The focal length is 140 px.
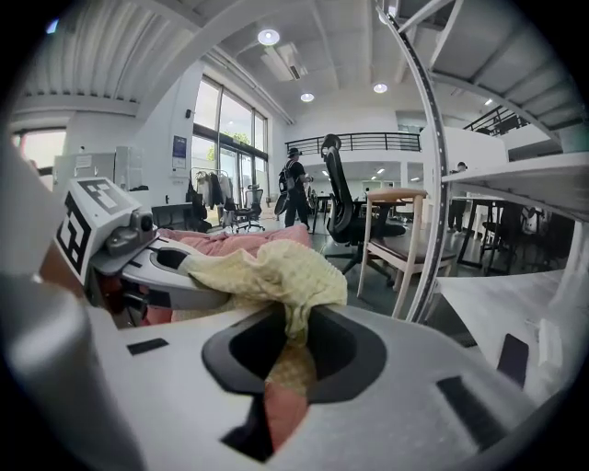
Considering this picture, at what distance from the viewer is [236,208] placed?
3363 millimetres

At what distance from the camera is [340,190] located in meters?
0.957

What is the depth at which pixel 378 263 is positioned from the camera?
1.313 metres

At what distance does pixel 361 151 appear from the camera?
16.926 feet

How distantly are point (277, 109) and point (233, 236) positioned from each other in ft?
22.849

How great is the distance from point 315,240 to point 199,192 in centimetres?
267.8

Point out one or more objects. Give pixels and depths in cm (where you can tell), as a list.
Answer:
- wooden chair (401, 234)
- office chair (342, 207): 102.6 cm

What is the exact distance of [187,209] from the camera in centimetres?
231.2

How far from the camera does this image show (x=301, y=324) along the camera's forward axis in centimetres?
9.4

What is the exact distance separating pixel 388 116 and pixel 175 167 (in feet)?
25.231

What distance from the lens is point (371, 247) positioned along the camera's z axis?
2.365ft

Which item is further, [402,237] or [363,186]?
[363,186]

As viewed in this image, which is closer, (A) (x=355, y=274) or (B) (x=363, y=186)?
(A) (x=355, y=274)

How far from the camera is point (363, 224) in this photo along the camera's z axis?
1.010 meters

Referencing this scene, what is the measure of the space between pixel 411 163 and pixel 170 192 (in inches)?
312.27

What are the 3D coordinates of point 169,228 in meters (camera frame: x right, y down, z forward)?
(-2.340, -0.049, 2.040)

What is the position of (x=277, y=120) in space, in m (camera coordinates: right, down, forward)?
(-0.865, -5.032, 5.321)

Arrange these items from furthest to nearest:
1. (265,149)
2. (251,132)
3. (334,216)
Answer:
(265,149)
(251,132)
(334,216)
